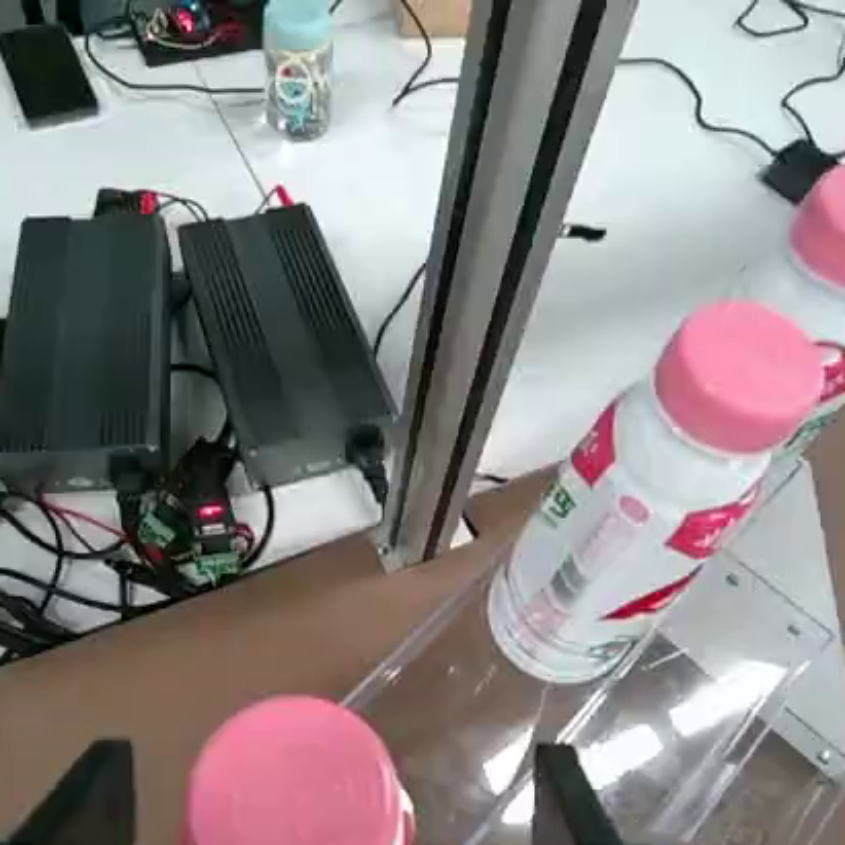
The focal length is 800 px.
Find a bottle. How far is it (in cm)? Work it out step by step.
Pixel: (648, 494)
Endpoints: (586, 438), (718, 546)
Size in the image = sqrt((718 - 586)^2 + (546 - 438)^2) = 171 px
True size: about 5.1 cm
Depth = focal length * true size / size in the image = 800 * 5.1 / 171 = 23.9 cm
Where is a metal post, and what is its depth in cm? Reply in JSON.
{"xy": [543, 60], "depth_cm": 24.5}
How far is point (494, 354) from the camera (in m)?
0.38
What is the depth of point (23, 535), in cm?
59.2
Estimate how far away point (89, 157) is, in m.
0.80
